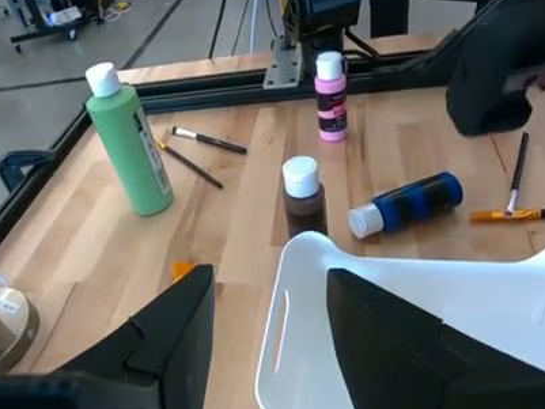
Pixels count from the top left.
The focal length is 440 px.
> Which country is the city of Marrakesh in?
Marrakesh is in Morocco.
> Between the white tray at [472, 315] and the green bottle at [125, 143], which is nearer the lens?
The white tray.
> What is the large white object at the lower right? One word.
Tray
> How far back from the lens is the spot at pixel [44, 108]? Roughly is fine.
2.67 m.
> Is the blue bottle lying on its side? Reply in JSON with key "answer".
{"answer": "yes"}
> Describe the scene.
A wooden work surface holds several paint bottles with pale caps, some paintbrushes and a white tray. Dark gripper fingers reach in from the bottom of the view, and a grey floor shows beyond the table.
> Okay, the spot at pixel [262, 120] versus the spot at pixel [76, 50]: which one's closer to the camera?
The spot at pixel [262, 120].
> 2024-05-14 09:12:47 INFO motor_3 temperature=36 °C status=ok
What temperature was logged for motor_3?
The logged temperature for motor_3 was 36 °C.
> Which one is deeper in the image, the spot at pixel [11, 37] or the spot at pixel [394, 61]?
The spot at pixel [11, 37].
